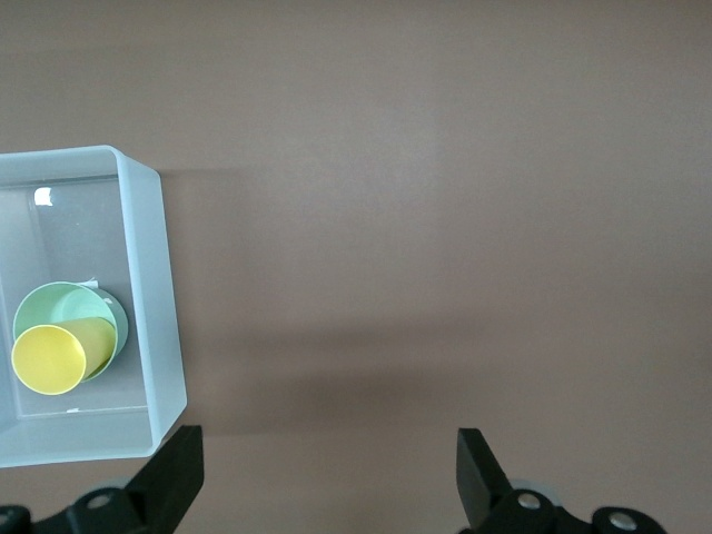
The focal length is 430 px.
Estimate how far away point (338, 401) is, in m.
0.553
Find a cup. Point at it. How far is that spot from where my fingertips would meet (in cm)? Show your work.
Where the fingertips would meet: pixel (332, 434), depth ≈ 16.4 cm
Cup: pixel (50, 358), depth ≈ 43.6 cm
Forward = object depth − fingertip depth = 43.6 − 16.4 = 27.2 cm
Right of the fingertips ≈ -30.5 cm
Down from the fingertips ≈ 2.7 cm
Distance = √(forward² + right² + down²) = √(27.2² + (-30.5)² + 2.7²) = 41.0 cm
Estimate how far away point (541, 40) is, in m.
0.493
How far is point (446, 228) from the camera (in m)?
0.526
